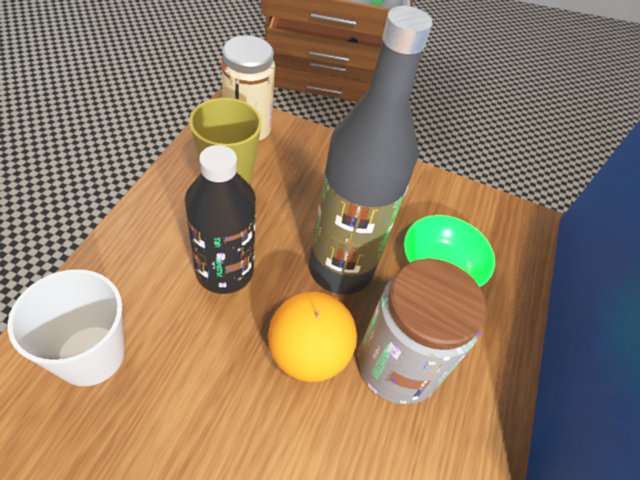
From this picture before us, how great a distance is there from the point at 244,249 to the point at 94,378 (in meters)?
0.18

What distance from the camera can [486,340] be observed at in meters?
0.54

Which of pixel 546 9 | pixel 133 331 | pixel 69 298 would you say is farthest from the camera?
pixel 546 9

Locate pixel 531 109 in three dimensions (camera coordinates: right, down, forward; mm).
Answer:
(941, -581, 2255)

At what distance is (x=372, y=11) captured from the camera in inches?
61.96

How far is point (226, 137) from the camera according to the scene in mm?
598

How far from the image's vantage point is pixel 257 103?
0.62m

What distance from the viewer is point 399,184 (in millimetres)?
423

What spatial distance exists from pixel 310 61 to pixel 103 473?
182.1cm

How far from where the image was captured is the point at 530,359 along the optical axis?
536 mm

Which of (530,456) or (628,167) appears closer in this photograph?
(530,456)

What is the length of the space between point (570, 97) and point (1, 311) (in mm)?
2408

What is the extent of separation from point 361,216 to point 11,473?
0.36 m

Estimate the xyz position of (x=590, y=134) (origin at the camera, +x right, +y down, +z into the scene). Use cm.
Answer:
(117.4, -45.8, 219.8)

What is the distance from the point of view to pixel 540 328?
1.839ft

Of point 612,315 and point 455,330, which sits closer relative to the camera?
point 455,330

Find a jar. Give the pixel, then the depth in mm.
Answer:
(250, 76), 592 mm

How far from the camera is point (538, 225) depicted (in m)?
0.65
